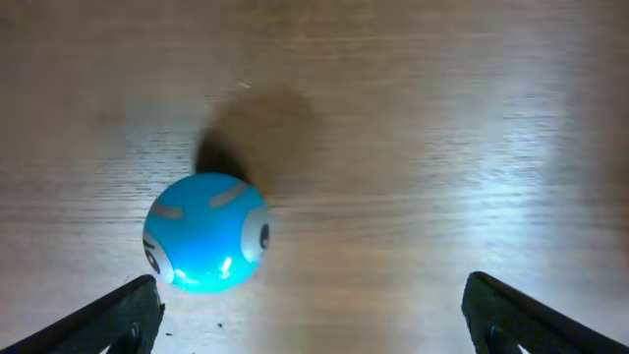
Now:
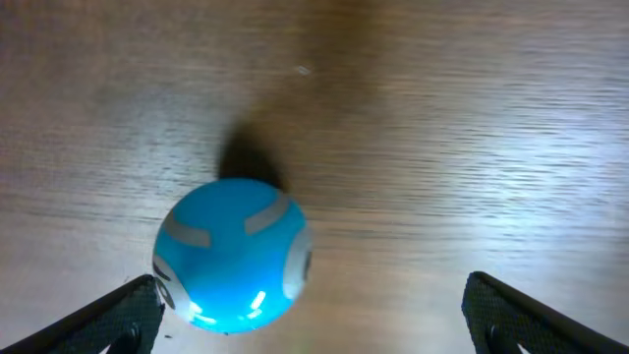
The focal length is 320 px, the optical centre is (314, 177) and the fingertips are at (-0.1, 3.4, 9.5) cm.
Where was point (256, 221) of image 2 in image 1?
[219, 199]
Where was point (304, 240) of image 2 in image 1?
[260, 215]
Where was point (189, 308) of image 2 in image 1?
[170, 270]
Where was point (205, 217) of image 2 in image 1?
[180, 198]
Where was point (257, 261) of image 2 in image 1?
[220, 228]
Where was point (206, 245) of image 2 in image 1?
[180, 217]
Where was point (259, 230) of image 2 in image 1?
[222, 205]
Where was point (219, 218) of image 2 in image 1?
[191, 199]
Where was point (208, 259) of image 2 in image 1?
[183, 228]
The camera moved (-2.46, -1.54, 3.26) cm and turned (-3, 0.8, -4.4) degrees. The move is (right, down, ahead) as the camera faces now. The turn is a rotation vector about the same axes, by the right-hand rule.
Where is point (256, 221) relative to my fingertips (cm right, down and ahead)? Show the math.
In image 1: (219, 199)
Lens distortion: small
With the camera's turn undone = (219, 199) rotated by (3, -0.8, 4.4) degrees = (214, 175)
Disparity in y = 175 − 221 = -46 px
Pixels from centre = 175 − 177 = -2 px
Depth = (focal length × move down − pixels from centre × move ahead) ÷ disparity = (320 × (-1.54) − (-2) × 3.26) ÷ (-46) = (-492.8 − (-6.52)) ÷ (-46) = -486.28 ÷ (-46) = 10.6 cm
Right of the camera = (x − centre x) × depth ÷ focal length = (256 − 314) × 10.6 ÷ 320 = -1.9 cm
Down from the camera = (y − centre y) × depth ÷ focal length = (221 − 177) × 10.6 ÷ 320 = 1.5 cm
Offset = (right, down, depth) − fingertips = (-1.9, 1.5, 10.6) − (-0.1, 3.4, 9.5) = (-1.8, -1.9, 1.1) cm
Between the fingers? no
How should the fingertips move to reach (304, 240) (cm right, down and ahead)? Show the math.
In image 1: (260, 215)
Lens distortion: small
With the camera's turn undone = (260, 215) rotated by (3, -0.8, 4.4) degrees = (254, 194)
Disparity in x = 254 − 304 = -50 px
Pixels from centre = 254 − 314 = -60 px
Depth = (focal length × move right − pixels from centre × move ahead) ÷ disparity = (320 × (-2.46) − (-60) × 3.26) ÷ (-50) = (-787.2 − (-195.6)) ÷ (-50) = -591.6 ÷ (-50) = 11.8 cm
Right of the camera = (x − centre x) × depth ÷ focal length = (304 − 314) × 11.8 ÷ 320 = -0.4 cm
Down from the camera = (y − centre y) × depth ÷ focal length = (240 − 177) × 11.8 ÷ 320 = 2.3 cm
Offset = (right, down, depth) − fingertips = (-0.4, 2.3, 11.8) − (-0.1, 3.4, 9.5) = (-0.3, -1.1, 2.3) cm
Between the fingers? no
